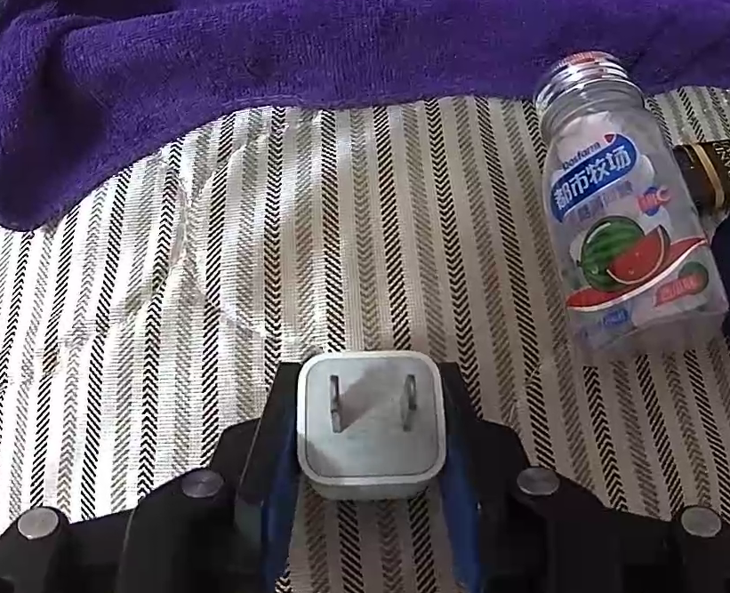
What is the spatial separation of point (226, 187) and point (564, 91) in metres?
0.098

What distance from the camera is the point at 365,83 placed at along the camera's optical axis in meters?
0.149

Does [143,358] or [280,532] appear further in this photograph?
[143,358]

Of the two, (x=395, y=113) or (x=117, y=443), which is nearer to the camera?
(x=117, y=443)

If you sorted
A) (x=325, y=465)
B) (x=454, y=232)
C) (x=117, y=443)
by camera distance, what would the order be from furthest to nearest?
(x=454, y=232)
(x=117, y=443)
(x=325, y=465)

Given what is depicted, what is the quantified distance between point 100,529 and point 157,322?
0.226 feet

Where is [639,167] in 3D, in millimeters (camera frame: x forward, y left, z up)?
(112, -63, 28)

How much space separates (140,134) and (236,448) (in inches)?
4.18

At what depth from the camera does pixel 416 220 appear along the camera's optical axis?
0.146 metres

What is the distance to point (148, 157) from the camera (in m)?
0.154

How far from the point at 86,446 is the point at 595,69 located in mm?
167

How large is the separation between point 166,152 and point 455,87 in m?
0.090

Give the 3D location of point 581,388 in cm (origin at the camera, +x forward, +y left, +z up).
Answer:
(12.8, -5.4, -2.4)

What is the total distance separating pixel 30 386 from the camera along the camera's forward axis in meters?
0.128

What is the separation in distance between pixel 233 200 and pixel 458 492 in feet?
0.325

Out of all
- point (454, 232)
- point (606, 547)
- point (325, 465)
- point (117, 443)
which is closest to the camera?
point (606, 547)

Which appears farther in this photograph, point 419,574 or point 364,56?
point 364,56

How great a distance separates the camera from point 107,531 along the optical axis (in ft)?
0.246

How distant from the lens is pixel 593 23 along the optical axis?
0.431ft

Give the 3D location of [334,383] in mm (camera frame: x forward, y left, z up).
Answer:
(100, 6, -16)

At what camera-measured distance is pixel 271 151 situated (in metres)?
0.154

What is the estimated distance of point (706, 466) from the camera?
118 millimetres

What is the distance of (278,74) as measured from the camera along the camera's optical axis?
143 millimetres
